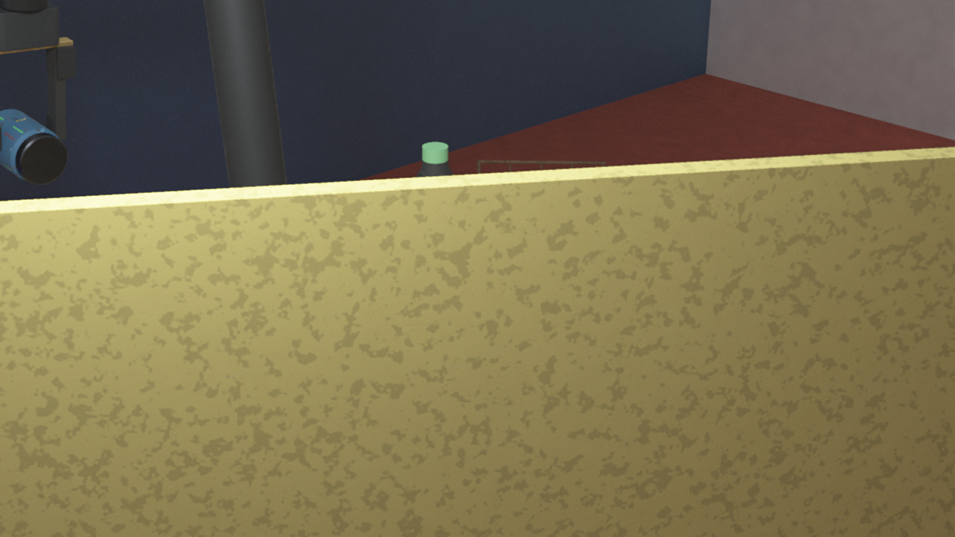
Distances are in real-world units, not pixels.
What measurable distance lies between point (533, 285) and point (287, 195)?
18.0 cm

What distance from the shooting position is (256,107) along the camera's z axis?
150.1 cm

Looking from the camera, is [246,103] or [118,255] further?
[246,103]

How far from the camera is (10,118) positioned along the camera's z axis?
6.127ft

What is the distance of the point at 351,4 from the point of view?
4573 millimetres

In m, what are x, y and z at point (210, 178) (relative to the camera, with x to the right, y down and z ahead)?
(-0.784, -0.264, 4.400)

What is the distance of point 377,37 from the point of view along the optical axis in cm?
468.7

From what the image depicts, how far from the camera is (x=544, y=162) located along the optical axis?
2367mm

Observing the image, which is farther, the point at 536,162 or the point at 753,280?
the point at 536,162

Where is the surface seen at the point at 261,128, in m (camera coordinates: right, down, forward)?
(-0.218, -0.141, 1.510)

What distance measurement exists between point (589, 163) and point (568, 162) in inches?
1.30

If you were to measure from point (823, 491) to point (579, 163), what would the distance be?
128.1 cm

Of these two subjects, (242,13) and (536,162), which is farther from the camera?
(536,162)

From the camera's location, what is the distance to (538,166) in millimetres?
4943

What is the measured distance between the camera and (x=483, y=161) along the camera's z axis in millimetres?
2368

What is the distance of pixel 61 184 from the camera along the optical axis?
4.055 meters

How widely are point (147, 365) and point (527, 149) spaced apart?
4.155m
